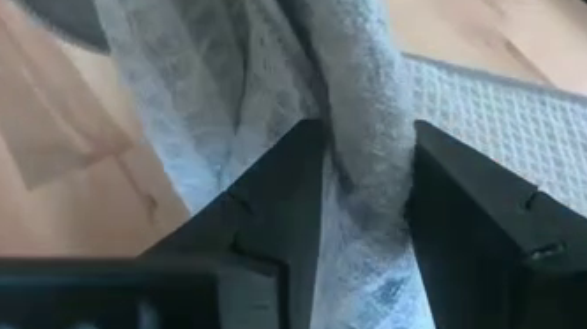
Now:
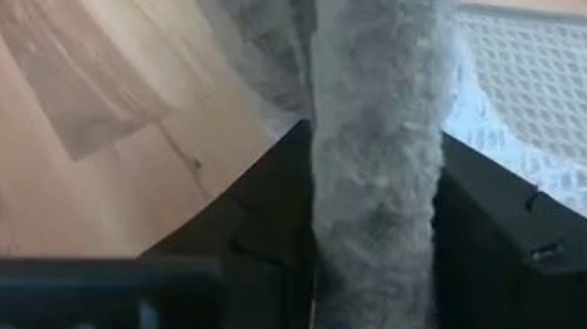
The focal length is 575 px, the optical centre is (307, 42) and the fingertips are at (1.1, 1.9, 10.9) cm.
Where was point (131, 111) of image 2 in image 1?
[91, 143]
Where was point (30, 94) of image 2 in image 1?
out of view
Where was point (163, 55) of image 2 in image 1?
[125, 91]
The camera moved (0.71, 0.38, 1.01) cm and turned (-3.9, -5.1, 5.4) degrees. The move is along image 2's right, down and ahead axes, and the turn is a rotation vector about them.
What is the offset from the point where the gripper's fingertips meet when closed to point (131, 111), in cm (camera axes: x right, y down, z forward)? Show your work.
Match in image 1: (91, 143)
Lens distortion: small
With the camera's turn undone = (91, 143) rotated by (3.9, 5.1, -5.4) degrees = (158, 118)
Shift in x = 158 - 131 = 27 px
Pixels from centre = 158 - 307 = -149 px
Depth = (focal length * move right - pixels from centre * move ahead) / shift = (575 * 0.71 - (-149) * 1.01) / 27 = (408.25 - (-150.49)) / 27 = 558.74 / 27 = 20.7 cm
Right of the camera = (x - centre x) * depth / focal length = (131 - 307) * 20.7 / 575 = -6.3 cm
Down from the camera = (y - centre y) * depth / focal length = (111 - 42) * 20.7 / 575 = 2.5 cm
Offset = (right, down, depth) - fingertips = (-6.3, 2.5, 20.7) - (1.1, 1.9, 10.9) = (-7.4, 0.6, 9.8) cm
Between the fingers? no
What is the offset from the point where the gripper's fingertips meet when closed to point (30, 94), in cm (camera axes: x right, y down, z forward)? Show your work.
Match in image 1: out of view, so can't triangulate
Depth by eye: about 21.4 cm
Right of the camera = (x - centre x) * depth / focal length = (30 - 307) * 21.4 / 575 = -10.3 cm
Down from the camera = (y - centre y) * depth / focal length = (94 - 42) * 21.4 / 575 = 1.9 cm
Offset = (right, down, depth) - fingertips = (-10.3, 1.9, 21.4) - (1.1, 1.9, 10.9) = (-11.4, 0.0, 10.5) cm
Between the fingers? no
